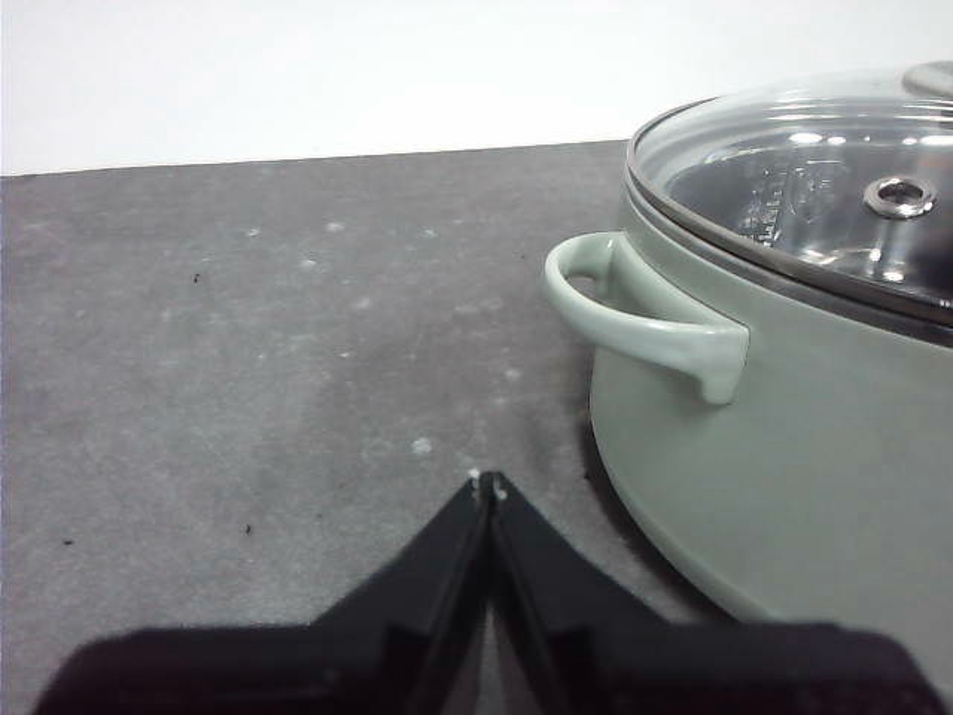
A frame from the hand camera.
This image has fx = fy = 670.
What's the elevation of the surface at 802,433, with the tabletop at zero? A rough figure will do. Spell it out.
ninety-nine millimetres
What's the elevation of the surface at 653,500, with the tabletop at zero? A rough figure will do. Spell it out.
thirty-nine millimetres
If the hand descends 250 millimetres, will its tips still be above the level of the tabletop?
nope
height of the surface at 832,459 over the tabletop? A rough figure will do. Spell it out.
ninety-six millimetres
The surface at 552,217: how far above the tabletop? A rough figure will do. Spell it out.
zero millimetres
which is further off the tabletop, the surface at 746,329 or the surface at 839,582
the surface at 746,329
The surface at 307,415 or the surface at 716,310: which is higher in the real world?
the surface at 716,310
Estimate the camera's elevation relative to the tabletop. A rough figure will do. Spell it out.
two hundred sixteen millimetres
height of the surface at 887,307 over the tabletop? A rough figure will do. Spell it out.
one hundred thirty-eight millimetres
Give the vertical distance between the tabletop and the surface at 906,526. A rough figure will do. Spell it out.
eighty-eight millimetres
